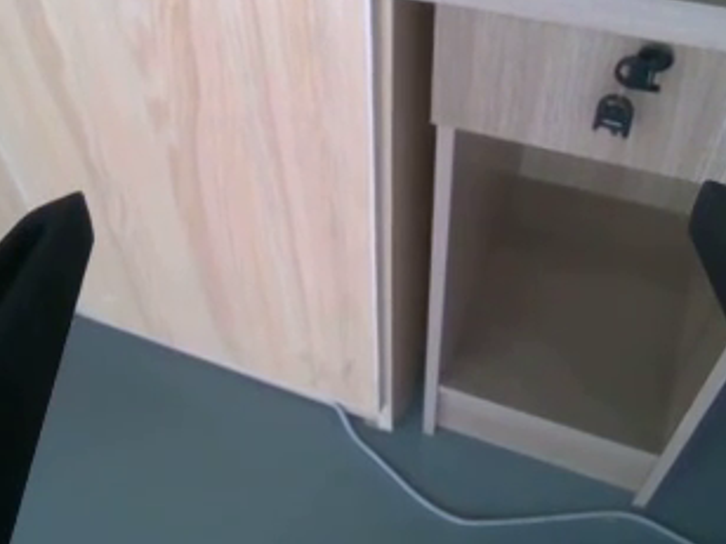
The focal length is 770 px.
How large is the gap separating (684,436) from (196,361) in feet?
1.933

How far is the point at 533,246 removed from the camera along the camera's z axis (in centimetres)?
99.8

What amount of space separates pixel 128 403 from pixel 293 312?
31.9 cm

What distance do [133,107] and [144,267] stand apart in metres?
0.241

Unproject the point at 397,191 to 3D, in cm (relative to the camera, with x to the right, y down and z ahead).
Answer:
(2.7, -6.7, 65.0)

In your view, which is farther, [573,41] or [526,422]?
[526,422]

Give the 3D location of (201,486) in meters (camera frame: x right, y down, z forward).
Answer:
(-0.196, 0.259, 0.933)

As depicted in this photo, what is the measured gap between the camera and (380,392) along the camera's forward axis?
34.61 inches

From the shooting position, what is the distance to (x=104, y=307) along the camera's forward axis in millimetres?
955

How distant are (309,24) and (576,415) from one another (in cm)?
55.4

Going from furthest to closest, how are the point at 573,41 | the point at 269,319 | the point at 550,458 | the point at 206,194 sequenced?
the point at 550,458 > the point at 269,319 > the point at 206,194 > the point at 573,41

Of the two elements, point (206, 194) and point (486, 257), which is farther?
point (486, 257)

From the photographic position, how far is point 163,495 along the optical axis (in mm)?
926

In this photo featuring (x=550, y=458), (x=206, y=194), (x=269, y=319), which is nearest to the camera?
(x=206, y=194)

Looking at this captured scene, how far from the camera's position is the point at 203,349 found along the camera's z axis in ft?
3.108

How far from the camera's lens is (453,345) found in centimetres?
90.5

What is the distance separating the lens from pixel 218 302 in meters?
0.848

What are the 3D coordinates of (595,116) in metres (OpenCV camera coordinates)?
(0.149, -0.101, 0.507)

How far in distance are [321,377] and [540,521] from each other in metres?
0.304

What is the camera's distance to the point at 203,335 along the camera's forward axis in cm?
91.6

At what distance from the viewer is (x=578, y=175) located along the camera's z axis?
3.384 ft

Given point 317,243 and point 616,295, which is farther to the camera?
point 616,295

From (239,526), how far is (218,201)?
414 mm
